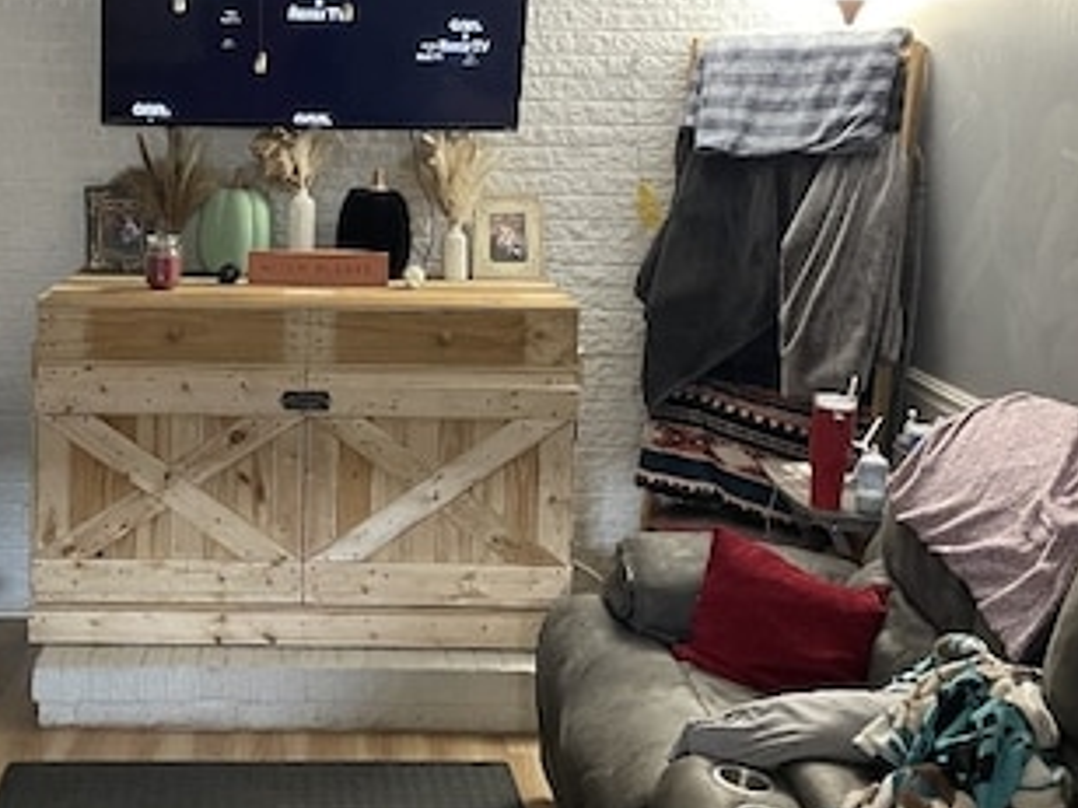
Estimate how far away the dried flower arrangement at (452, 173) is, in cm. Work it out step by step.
Edge pixels: (452, 132), (452, 225)
Real size: about 27.4 cm
Apparent size = 225 - 132 = 93 px
Focal length: about 1780 px
Distance from the camera = focal length * real size / apparent size = 1780 * 27.4 / 93 = 524.4 cm
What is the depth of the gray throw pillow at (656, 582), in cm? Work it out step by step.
Edge pixels: (669, 529), (669, 649)
Real size: about 26.7 cm
Apparent size = 649 - 529 = 120 px
Distance from the camera = focal length * real size / apparent size = 1780 * 26.7 / 120 = 396.1 cm
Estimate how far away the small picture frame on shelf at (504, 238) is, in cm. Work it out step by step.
Edge pixels: (507, 198), (507, 278)
Real size: about 23.8 cm
Apparent size = 278 - 198 = 80 px
Distance from the camera = focal length * real size / apparent size = 1780 * 23.8 / 80 = 529.5 cm
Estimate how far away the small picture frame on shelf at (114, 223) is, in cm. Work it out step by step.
Edge pixels: (114, 182), (114, 274)
Real size: about 26.9 cm
Apparent size = 274 - 182 = 92 px
Distance from the camera = focal length * real size / apparent size = 1780 * 26.9 / 92 = 520.5 cm
